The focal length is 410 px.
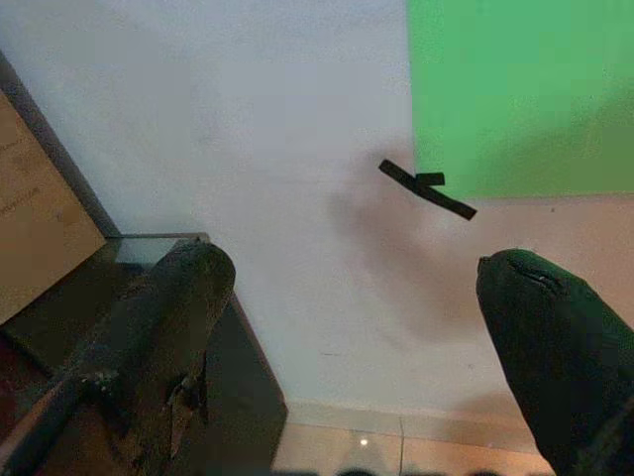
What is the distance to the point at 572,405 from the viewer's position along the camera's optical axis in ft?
0.22

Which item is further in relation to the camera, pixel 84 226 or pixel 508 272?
pixel 84 226

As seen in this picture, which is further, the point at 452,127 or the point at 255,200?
the point at 255,200

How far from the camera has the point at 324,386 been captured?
82.2 cm

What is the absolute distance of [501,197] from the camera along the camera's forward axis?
442 mm

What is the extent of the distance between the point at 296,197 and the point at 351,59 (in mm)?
186

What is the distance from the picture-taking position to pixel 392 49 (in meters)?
0.37

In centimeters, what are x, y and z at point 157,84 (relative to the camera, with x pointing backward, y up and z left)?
(-45.9, 18.1, 18.5)

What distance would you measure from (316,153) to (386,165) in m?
0.08

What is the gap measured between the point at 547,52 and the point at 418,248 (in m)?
0.26

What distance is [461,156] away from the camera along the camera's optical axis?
1.387ft

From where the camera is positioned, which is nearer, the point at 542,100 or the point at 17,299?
the point at 542,100

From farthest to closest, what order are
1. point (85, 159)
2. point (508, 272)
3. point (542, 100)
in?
point (85, 159), point (542, 100), point (508, 272)

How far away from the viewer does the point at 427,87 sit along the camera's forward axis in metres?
0.39

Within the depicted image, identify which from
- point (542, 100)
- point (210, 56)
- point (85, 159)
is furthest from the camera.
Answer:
point (85, 159)

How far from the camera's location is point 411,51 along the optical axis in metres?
0.37

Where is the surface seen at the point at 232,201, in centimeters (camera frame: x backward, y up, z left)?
(-54.9, 5.5, 11.7)

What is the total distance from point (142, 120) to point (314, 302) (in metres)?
0.36

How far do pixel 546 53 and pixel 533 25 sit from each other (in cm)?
2.7

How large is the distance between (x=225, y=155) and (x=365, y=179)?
0.18 m

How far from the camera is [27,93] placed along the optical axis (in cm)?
51.0

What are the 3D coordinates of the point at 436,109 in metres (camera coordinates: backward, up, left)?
(-0.398, 0.132, -0.117)

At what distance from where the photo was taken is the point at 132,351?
0.06m
